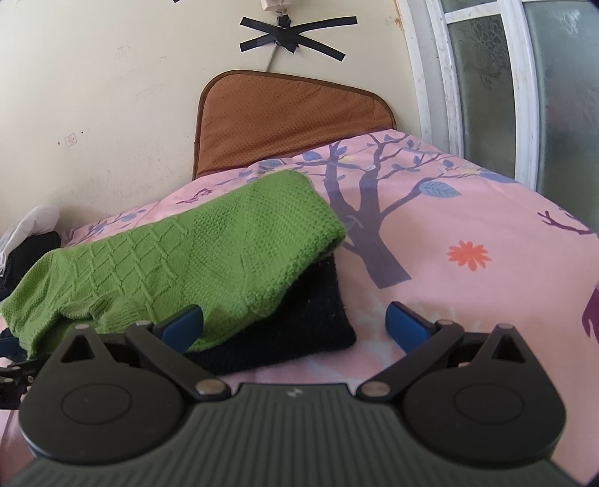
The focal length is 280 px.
Give an estimate of the distance between pixel column 533, row 197 and pixel column 68, row 221. I need it in mm. 798
From the camera, how far is pixel column 68, row 221? I need it in mm. 466
Check whether the distance from the camera to pixel column 385, row 27 exceeds 300 millimetres. Yes.
i need the depth for pixel column 438, row 61
I need it in mm. 381
